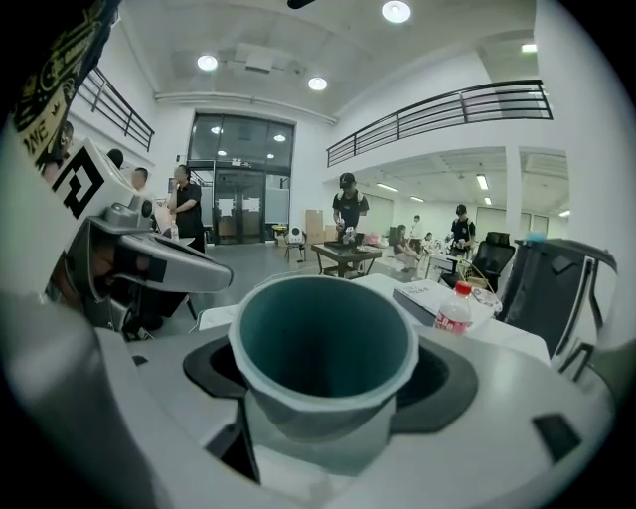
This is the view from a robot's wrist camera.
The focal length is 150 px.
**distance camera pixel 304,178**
Around 5.23 m

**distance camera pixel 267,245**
Around 5.12 m

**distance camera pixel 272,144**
Around 4.63 m

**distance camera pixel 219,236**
Around 4.62 m

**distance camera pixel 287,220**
Around 5.64 m

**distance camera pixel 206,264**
Around 0.11 m

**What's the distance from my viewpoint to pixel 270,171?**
Around 4.87 m

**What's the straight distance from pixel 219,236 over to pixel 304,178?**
Around 3.71 m

